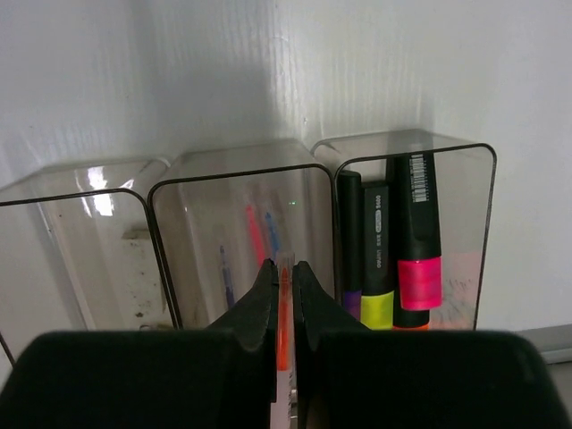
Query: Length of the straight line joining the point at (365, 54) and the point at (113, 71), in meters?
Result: It comes to 0.134 meters.
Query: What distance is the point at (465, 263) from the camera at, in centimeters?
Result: It's about 20.3 centimeters away.
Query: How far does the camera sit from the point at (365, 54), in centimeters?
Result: It's 19.3 centimeters away.
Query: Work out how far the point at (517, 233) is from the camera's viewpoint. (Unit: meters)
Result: Its depth is about 0.251 meters.
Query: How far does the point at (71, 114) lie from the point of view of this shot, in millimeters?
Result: 183 millimeters.
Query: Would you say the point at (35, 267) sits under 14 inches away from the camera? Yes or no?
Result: yes
